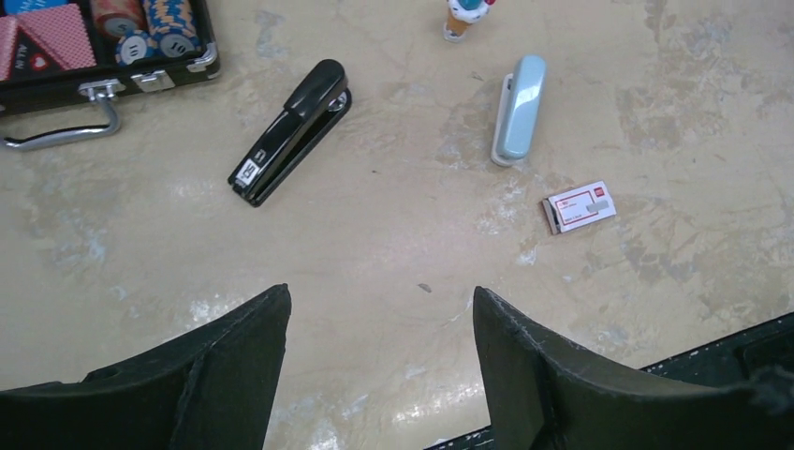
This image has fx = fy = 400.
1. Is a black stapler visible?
Yes
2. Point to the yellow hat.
The camera can't see the yellow hat from here.
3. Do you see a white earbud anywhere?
No
